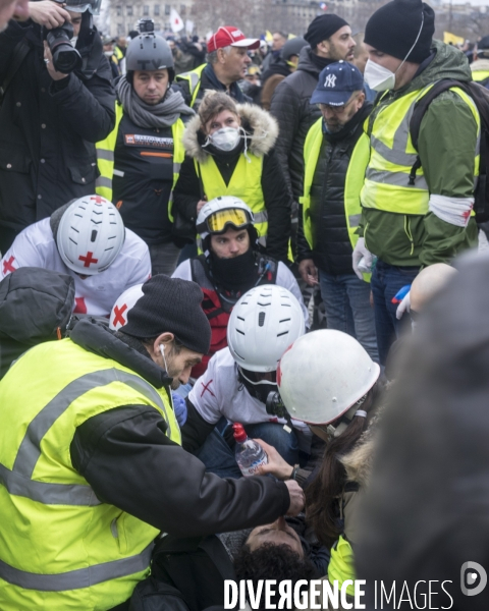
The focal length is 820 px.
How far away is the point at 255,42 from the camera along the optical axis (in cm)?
673

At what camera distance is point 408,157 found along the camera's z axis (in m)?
3.75

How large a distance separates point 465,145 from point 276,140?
7.41 ft

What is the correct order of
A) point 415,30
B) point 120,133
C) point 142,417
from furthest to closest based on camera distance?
1. point 120,133
2. point 415,30
3. point 142,417

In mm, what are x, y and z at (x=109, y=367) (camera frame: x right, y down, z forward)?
(-427, 195, 2607)

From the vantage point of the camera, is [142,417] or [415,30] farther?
[415,30]

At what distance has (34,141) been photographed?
487 cm

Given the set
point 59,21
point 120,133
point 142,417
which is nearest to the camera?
point 142,417

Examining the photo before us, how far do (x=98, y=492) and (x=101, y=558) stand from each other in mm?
245

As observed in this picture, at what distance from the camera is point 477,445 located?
70 centimetres

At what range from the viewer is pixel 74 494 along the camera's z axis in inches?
100

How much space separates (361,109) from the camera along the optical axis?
15.6ft

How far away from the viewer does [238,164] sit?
204 inches

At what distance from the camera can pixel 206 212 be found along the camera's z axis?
4746 millimetres

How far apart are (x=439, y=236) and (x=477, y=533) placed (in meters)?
3.04

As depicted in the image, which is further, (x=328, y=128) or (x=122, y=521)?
(x=328, y=128)

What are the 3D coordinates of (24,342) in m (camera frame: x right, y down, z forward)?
(-0.89, 0.15, 3.36)

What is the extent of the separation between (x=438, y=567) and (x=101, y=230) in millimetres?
3889

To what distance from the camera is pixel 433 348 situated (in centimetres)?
74

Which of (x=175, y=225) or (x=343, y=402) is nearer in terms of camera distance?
(x=343, y=402)

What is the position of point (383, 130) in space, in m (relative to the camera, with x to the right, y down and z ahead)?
(0.65, -0.82, 3.86)

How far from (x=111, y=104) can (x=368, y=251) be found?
5.93 ft

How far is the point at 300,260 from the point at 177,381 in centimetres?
233
